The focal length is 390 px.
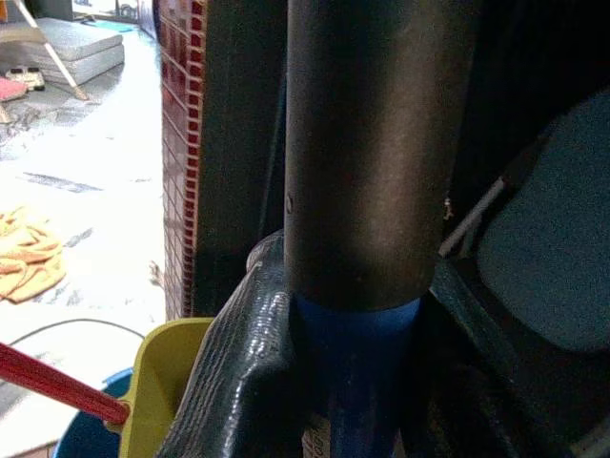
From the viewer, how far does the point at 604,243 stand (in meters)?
0.646

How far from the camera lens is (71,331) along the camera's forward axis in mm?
990

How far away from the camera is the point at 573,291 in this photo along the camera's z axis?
0.666 meters

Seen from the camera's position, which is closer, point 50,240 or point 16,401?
point 16,401

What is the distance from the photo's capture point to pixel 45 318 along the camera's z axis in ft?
3.306

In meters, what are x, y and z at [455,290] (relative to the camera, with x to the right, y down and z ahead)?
(0.026, 0.011, 0.065)

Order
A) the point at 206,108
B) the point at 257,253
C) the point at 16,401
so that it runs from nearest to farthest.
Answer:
the point at 257,253 → the point at 206,108 → the point at 16,401

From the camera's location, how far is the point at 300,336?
64 millimetres

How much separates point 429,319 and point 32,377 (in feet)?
1.331

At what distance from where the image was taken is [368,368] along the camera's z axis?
0.063 metres

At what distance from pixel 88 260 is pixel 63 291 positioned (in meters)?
0.138

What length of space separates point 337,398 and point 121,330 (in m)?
1.097

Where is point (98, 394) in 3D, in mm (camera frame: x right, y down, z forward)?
(-222, 186, 418)

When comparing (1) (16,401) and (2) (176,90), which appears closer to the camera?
(2) (176,90)

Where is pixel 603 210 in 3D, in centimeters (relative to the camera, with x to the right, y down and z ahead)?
(50.5, -2.1, 64.9)

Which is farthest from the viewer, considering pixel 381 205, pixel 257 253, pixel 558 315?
pixel 558 315

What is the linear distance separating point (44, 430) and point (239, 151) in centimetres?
72.3

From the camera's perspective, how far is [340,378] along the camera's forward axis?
6.5 centimetres

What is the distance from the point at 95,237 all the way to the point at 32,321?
1.180 ft

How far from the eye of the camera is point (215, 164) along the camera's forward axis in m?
0.604

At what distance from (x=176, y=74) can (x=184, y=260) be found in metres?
0.323

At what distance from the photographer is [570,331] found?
26.20 inches
